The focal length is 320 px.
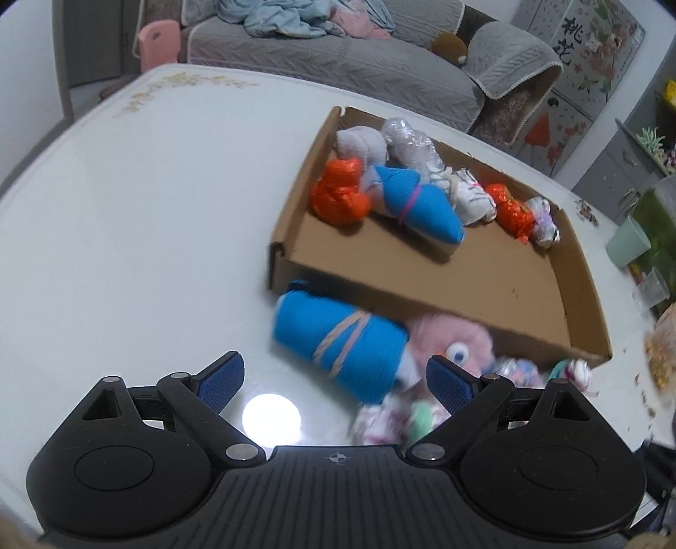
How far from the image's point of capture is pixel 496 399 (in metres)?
0.08

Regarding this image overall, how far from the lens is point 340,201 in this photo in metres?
0.24

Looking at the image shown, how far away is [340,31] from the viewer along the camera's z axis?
36.07 inches

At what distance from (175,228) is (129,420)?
0.655ft

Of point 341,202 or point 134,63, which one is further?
point 134,63

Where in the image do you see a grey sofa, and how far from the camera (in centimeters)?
[338,63], 87.7 centimeters

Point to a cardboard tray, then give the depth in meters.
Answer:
[486,270], 0.281 meters

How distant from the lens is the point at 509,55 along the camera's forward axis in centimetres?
77.0

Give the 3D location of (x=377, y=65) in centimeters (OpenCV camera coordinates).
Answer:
(13.9, -78.0, 89.0)

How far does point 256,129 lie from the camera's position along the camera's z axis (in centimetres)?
32.5

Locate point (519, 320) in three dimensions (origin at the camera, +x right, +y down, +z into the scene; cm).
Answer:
(17.0, 2.8, 25.9)

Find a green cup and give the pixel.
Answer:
(628,247)

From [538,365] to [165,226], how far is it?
1.083 feet

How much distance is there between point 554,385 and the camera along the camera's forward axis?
77 millimetres

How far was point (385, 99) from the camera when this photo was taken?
3.200 feet

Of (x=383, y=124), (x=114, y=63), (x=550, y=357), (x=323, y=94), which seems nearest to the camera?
(x=550, y=357)

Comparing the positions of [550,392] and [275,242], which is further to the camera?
[275,242]

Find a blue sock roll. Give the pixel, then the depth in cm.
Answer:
(418, 203), 24.7 cm

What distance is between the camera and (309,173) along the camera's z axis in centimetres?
22.1

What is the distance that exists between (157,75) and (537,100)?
4.086 ft

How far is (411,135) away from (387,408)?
263 millimetres
